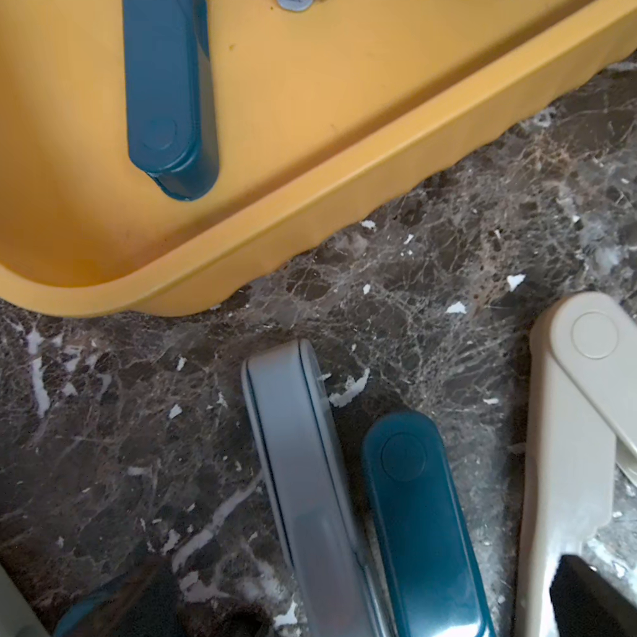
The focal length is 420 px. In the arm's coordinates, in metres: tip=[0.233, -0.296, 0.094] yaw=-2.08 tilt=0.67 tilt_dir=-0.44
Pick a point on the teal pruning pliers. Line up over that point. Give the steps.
Teal pruning pliers: pixel (169, 90)
Spot straight below the gripper: (367, 525)
Error right in the image ≈ -0.085 m
Error up in the image ≈ 0.164 m
Image right, in the arm's axes = (cos(yaw), sin(yaw)) = (cos(-2.08), sin(-2.08)) = (-0.487, -0.873)
Image up, in the arm's axes = (-sin(yaw), cos(yaw)) = (0.873, -0.487)
Move = error right · image right + error up · image up = -0.085 · (-0.487, -0.873) + 0.164 · (0.873, -0.487) = (0.185, -0.006) m
New position = tip + move = (0.233, -0.296) + (0.185, -0.006) = (0.418, -0.302) m
Length of the move = √(0.185² + (-0.006)²) = 0.185 m
Already lined up (within 0.02 m)? 0.185 ≥ 0.02, so no
